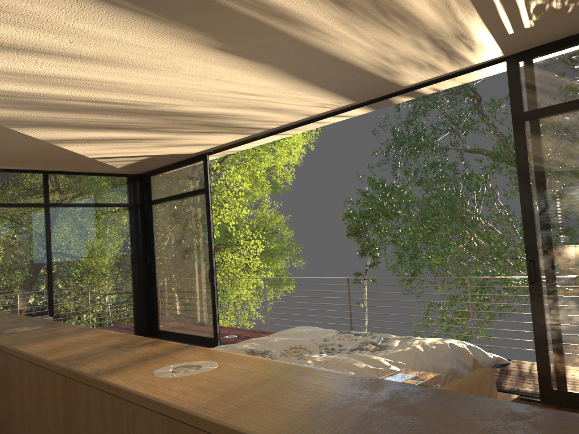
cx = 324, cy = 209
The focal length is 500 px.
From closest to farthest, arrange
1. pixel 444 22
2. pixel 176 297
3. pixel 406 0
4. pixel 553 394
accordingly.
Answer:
pixel 406 0, pixel 444 22, pixel 553 394, pixel 176 297

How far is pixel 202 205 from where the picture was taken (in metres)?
6.57

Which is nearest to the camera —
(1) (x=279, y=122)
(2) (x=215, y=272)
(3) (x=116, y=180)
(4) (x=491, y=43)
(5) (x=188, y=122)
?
(4) (x=491, y=43)

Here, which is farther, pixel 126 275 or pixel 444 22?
pixel 126 275

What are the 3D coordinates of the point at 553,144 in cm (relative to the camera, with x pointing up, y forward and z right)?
(44, 342, 157)

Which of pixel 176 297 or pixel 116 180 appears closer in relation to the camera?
pixel 176 297

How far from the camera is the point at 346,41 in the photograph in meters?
2.48

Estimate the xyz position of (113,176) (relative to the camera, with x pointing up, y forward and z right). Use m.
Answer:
(0.49, 7.49, -3.16)

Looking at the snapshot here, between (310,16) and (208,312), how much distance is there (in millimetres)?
5147

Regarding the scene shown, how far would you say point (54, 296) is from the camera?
6762 mm

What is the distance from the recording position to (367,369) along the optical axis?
7.90 feet

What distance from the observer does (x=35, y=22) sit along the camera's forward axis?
1.61 metres

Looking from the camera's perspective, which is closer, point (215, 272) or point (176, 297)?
point (215, 272)

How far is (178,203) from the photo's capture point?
23.0 feet

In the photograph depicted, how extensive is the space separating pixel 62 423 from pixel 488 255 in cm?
772

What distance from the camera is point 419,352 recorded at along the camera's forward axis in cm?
268

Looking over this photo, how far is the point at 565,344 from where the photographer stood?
11.1ft

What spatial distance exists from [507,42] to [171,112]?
2.26m

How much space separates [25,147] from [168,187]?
3176mm

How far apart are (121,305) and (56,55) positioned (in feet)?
20.1

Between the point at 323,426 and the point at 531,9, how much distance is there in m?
2.48

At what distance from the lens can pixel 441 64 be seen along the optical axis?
3.49 meters

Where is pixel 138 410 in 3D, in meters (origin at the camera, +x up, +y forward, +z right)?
(-0.38, 0.93, -0.35)
